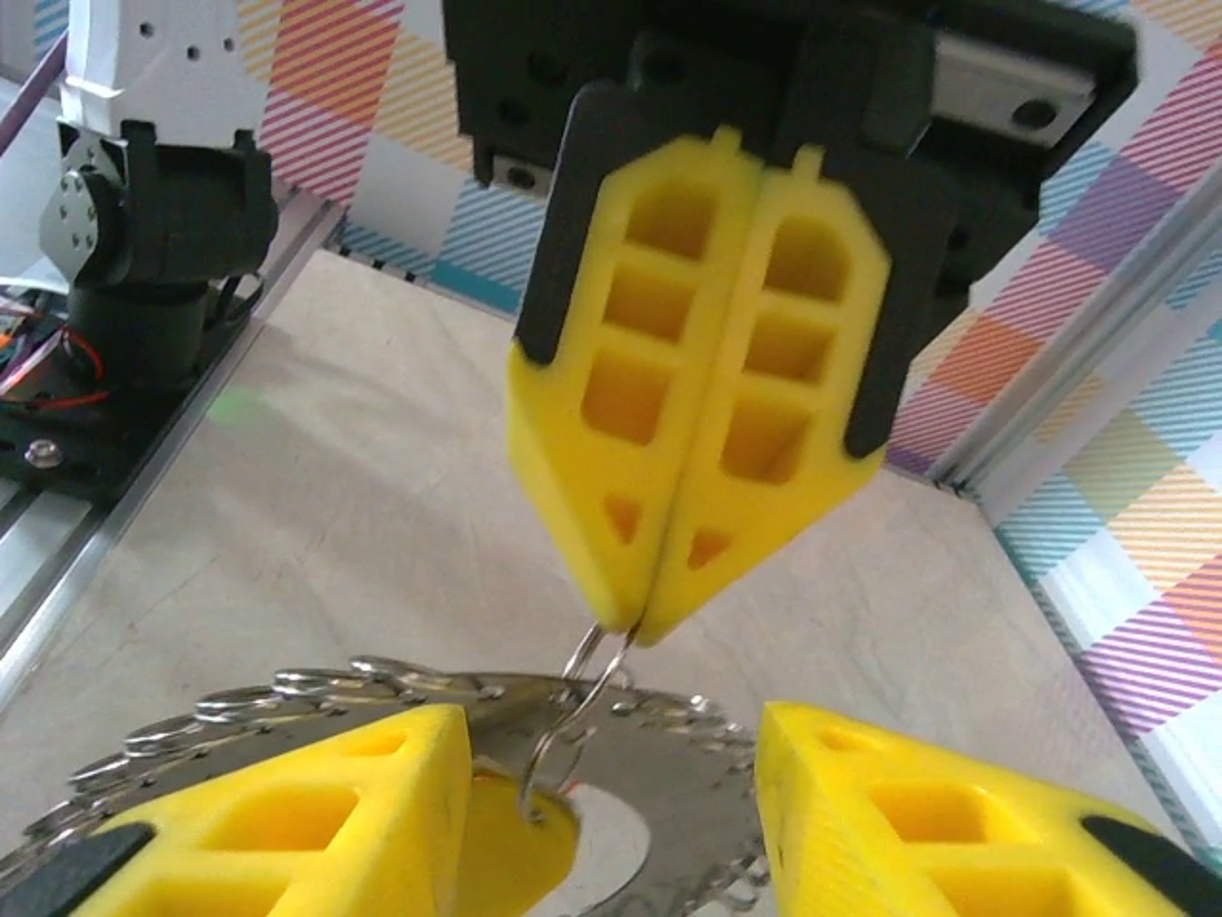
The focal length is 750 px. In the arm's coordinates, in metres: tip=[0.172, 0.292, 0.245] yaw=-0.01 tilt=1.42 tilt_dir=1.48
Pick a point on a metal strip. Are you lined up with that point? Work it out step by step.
Metal strip: at (65, 572)
Spot straight below the gripper: below the picture
Gap right in the picture ≈ -0.145 m
Gap up in the picture ≈ 0.176 m
Picture right, in the arm's axes = (cos(yaw), sin(yaw)) = (cos(-0.01), sin(-0.01)) = (1.000, -0.010)
Picture up, in the arm's axes = (-sin(yaw), cos(yaw)) = (0.010, 1.000)
Move = gap right * picture right + gap up * picture up = -0.145 * (1.000, -0.010) + 0.176 * (0.010, 1.000) = (-0.143, 0.177) m
Target = tip + move = (0.172, 0.292) + (-0.143, 0.177) = (0.029, 0.469) m
Length of the move = sqrt((-0.143)^2 + 0.177^2) = 0.228 m
Lined up (within 0.02 m)? 0.228 >= 0.02, so no
